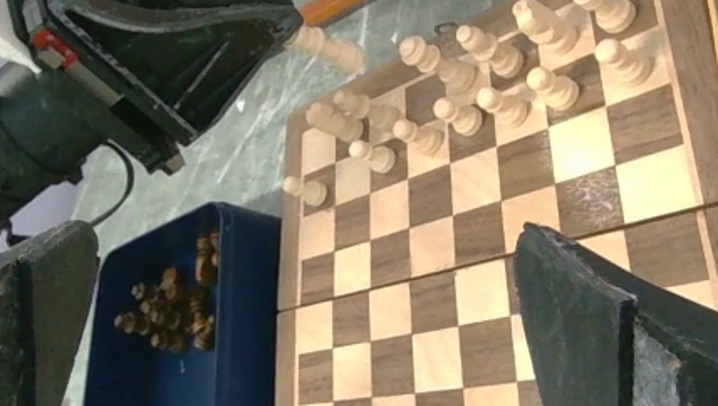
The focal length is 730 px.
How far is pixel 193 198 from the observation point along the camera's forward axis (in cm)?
64.3

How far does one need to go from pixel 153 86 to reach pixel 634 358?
0.923 ft

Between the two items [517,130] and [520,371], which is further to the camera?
[517,130]

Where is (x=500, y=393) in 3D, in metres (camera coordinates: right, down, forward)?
(0.065, 0.087, 0.345)

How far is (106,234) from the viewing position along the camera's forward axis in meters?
0.759

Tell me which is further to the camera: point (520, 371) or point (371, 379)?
point (371, 379)

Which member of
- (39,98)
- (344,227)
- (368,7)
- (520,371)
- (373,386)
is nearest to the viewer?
(39,98)

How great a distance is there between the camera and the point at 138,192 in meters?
0.730

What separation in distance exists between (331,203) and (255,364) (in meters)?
0.113

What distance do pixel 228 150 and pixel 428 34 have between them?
0.224 meters

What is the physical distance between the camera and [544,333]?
0.431 ft

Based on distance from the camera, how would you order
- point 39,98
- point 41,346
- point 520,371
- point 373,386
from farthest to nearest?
point 373,386
point 520,371
point 39,98
point 41,346

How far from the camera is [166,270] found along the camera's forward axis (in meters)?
0.617

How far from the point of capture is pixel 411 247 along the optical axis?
1.331 feet

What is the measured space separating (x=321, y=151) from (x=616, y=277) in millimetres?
384

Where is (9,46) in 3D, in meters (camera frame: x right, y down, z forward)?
(-0.138, -0.062, 0.278)

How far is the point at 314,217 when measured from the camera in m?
0.474

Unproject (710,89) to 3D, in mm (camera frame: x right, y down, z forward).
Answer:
(146, -47, 305)

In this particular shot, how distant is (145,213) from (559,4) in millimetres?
471

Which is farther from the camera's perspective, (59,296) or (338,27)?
(338,27)

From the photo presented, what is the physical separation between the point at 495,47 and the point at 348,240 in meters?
0.149

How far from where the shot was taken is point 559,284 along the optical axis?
0.122 meters

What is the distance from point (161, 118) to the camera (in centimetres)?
33.7
